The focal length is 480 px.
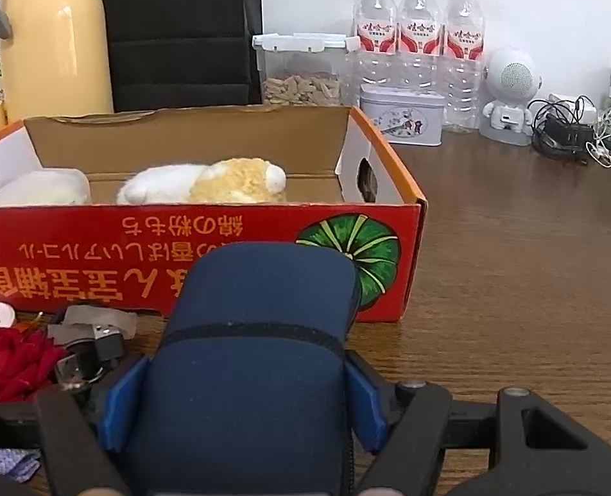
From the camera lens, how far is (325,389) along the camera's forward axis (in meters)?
0.114

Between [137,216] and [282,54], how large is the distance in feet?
1.323

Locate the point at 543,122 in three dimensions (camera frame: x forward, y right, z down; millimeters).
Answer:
(631, 359, -184)

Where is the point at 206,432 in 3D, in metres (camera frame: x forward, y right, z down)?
(0.101, -0.021, 0.042)

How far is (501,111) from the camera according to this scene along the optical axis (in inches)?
25.03

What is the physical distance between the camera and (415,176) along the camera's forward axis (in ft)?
1.586

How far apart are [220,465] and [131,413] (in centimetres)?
2.6

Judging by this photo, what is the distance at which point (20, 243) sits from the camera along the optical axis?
0.726 feet

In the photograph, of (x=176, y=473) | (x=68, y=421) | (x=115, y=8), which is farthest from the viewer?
(x=115, y=8)

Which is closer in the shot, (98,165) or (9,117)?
(98,165)

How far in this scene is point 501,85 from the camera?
609mm

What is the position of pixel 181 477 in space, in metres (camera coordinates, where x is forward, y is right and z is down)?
(0.093, -0.026, 0.050)

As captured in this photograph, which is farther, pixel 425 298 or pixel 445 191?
pixel 445 191

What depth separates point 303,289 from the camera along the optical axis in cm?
14.1

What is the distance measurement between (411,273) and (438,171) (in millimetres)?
287

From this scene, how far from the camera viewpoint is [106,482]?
57 mm

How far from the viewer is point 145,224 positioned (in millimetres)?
221

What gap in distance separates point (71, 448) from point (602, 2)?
0.834 metres

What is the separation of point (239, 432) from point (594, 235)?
1.294ft

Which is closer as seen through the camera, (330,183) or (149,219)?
(149,219)

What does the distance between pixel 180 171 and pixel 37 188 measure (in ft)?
0.373

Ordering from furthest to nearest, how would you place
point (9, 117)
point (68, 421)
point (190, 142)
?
point (9, 117) > point (190, 142) > point (68, 421)

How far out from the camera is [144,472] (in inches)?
3.71
